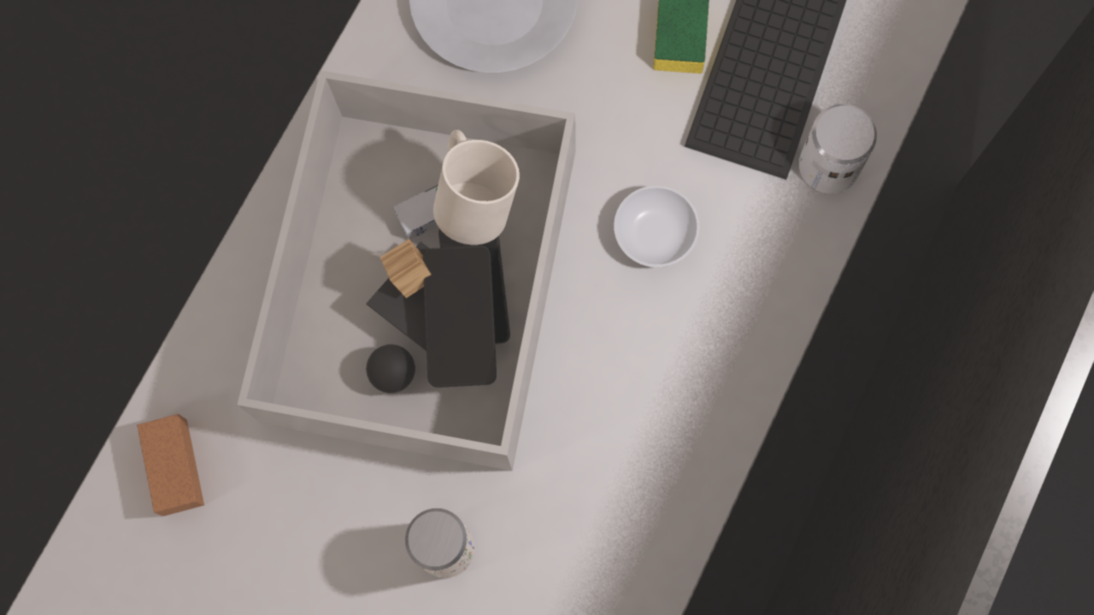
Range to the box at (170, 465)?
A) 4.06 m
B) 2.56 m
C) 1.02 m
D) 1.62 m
D) 1.62 m
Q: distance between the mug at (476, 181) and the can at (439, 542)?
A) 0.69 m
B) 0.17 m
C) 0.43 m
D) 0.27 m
C) 0.43 m
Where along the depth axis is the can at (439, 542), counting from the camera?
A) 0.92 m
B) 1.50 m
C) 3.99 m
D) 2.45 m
B) 1.50 m
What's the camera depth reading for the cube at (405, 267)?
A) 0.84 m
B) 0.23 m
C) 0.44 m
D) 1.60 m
D) 1.60 m
